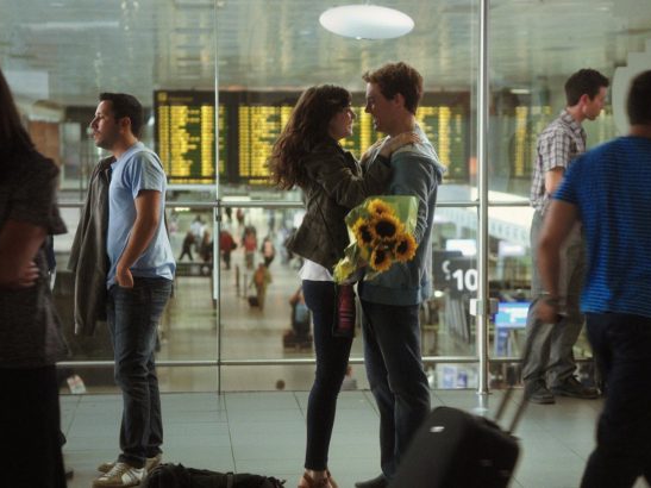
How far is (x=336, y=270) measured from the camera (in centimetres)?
426

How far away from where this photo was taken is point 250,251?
740 centimetres

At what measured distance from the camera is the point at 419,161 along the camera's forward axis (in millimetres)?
4335

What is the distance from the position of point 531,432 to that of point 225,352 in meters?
2.19

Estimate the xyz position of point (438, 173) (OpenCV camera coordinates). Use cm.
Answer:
(45, -28, 446)

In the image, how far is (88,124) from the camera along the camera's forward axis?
7053 mm

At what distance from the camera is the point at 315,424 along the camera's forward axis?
4.58 meters

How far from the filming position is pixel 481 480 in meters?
3.10

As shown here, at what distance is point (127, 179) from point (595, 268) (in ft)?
6.99

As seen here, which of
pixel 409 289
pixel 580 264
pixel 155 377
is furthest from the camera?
pixel 580 264

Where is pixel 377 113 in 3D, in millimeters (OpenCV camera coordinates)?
(206, -514, 4465)

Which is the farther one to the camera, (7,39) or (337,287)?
(7,39)

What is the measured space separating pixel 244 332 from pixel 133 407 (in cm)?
251

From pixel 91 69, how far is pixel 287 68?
1213 millimetres

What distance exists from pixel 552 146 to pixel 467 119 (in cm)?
107

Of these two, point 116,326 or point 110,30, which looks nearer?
point 116,326

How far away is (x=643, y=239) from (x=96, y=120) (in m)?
2.52

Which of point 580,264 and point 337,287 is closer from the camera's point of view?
point 337,287

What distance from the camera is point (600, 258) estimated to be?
11.8 ft

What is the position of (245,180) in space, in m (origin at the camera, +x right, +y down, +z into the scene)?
(-0.50, -0.40, 7.15)

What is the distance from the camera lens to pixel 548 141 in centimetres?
636

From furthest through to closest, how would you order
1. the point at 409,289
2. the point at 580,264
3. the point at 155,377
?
the point at 580,264 > the point at 155,377 > the point at 409,289

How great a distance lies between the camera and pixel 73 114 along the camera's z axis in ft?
22.9
